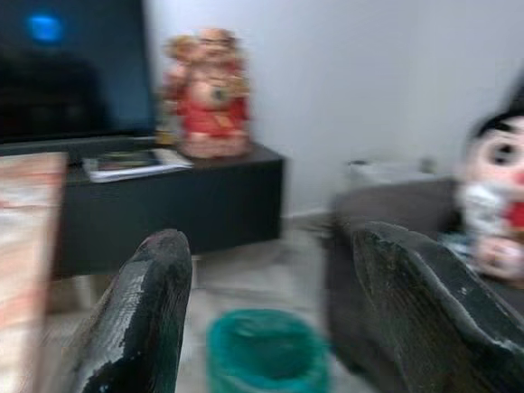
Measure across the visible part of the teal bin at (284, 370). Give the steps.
Real span ~ 30.2 cm
Edges: (206, 370), (330, 370)
Span in the image = 330 - 206 = 124 px
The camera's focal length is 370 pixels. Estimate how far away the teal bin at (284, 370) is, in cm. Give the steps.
Distance from the camera = focal length * real span / span in the image = 370 * 30.2 / 124 = 90.1 cm
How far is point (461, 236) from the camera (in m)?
0.884
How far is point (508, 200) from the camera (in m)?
0.858
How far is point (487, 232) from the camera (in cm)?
85.2
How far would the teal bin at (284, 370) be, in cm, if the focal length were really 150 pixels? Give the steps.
Distance from the camera = focal length * real span / span in the image = 150 * 30.2 / 124 = 36.5 cm
